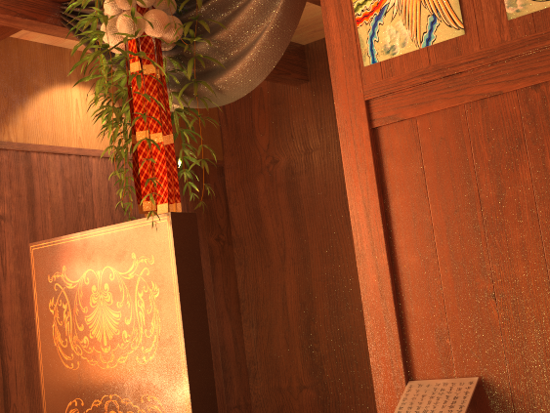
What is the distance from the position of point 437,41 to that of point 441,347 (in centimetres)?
98

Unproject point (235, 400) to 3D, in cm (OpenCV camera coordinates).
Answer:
(-26, 128, 574)

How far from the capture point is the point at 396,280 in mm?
2880

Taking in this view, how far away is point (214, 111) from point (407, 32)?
335cm

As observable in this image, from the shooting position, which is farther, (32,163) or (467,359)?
(32,163)

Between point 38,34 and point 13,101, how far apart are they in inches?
16.1

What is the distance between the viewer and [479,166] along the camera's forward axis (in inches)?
106

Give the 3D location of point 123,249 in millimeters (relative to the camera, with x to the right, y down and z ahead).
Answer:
(-586, 166, 3351)

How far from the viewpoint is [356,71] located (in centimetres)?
296

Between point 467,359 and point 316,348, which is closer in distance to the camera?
point 467,359

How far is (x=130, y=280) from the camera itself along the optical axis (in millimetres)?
3325

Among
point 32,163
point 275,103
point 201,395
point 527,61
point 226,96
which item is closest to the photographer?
point 527,61

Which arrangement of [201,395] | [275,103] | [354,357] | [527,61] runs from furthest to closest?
1. [275,103]
2. [354,357]
3. [201,395]
4. [527,61]

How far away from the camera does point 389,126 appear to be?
2905 mm

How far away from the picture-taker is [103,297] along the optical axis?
340 centimetres

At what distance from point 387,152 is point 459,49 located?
42cm

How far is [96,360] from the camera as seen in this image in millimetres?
3413

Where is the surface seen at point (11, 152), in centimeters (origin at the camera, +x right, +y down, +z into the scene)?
(-144, -29, 469)

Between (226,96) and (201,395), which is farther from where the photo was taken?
(226,96)

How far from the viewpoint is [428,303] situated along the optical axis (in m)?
2.80

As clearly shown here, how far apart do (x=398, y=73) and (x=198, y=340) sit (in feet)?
4.02

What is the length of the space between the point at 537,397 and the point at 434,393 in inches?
12.4

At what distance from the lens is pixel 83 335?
346 centimetres
